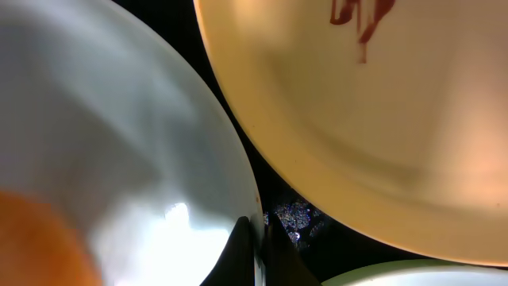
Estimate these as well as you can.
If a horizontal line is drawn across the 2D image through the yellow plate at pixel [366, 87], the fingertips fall below it.
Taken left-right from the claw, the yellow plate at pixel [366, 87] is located 37 mm to the right.
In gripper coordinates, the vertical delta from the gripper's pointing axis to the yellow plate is 53 mm up.
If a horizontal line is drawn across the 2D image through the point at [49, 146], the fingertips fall below it.
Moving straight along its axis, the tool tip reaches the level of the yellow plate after 11 mm.
